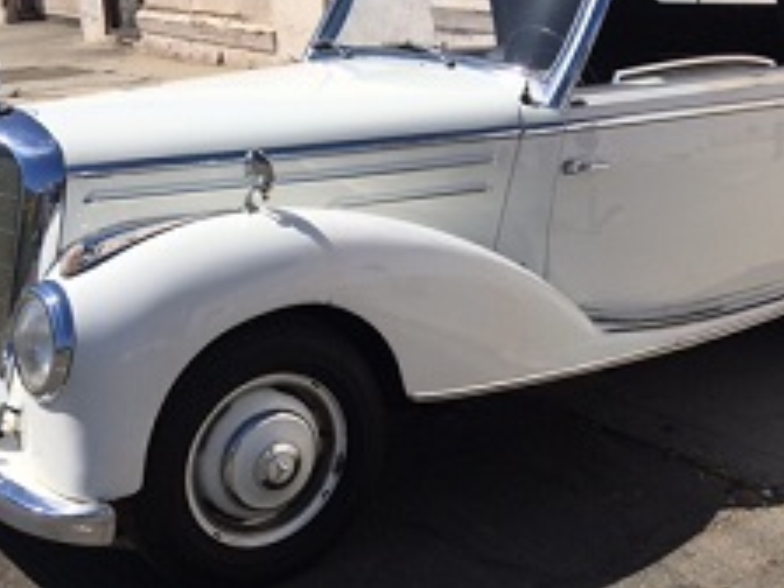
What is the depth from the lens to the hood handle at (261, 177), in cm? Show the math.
Edge pixels: (257, 149), (257, 211)
Physical size parallel to the image plane ~ 13.9 cm
Size in the image = 211 - 149 = 62 px
Focal length ~ 1170 px
Depth = focal length * physical size / size in the image = 1170 * 13.9 / 62 = 262.3 cm
